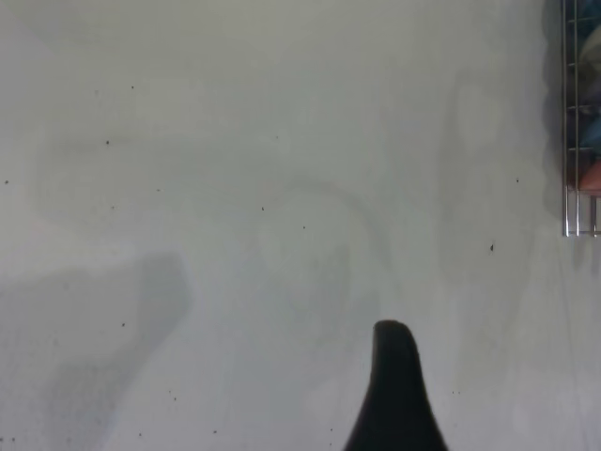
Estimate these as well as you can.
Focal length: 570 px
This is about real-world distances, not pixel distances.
Q1. Can you measure the spot at x=436, y=233 to the spot at x=260, y=359? Roughly is fine.
A1. 15 centimetres.

Q2. Report the depth value at the spot at x=183, y=407. Roughly is fine.
A2. 20 centimetres.

Q3. Is the spot at x=260, y=359 nearer to the camera than the spot at x=436, y=233, or the other way round?
A3. The spot at x=260, y=359.

Q4. If I'm looking through this camera, how far away is the spot at x=254, y=72? Roughly is fine.
A4. 22 centimetres.

Q5. Depth to the spot at x=240, y=128, please. Roughly is fine.
A5. 22 centimetres.

Q6. is the spot at x=274, y=309 behind the spot at x=9, y=61 depth-wise
Reply YES or NO.
A6. YES.

